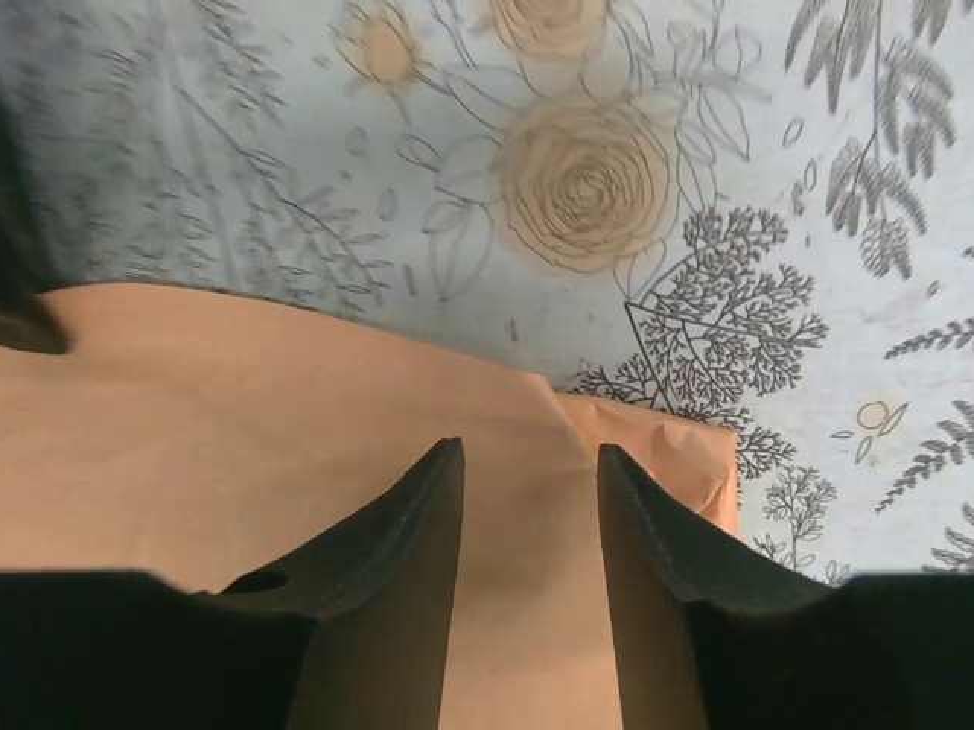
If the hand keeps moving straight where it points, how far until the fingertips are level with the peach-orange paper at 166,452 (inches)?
Approximately 0.7 inches
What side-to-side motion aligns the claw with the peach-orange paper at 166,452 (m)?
Left 0.104 metres
